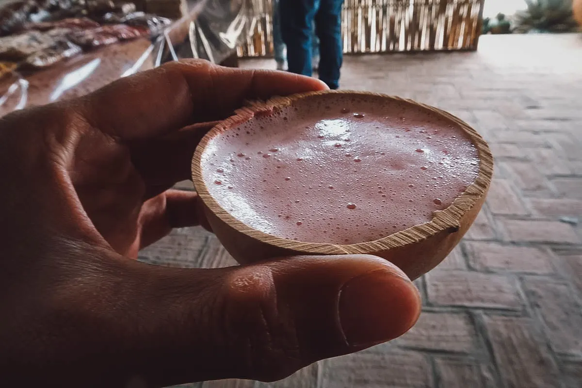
Please estimate the real-world length of the wooden bowl rim @ (373, 246), taking its longest visible dimension. (Unit: inches) Reply in plain English.
At its longest, the wooden bowl rim @ (373, 246) measures roughly 3.9 inches.
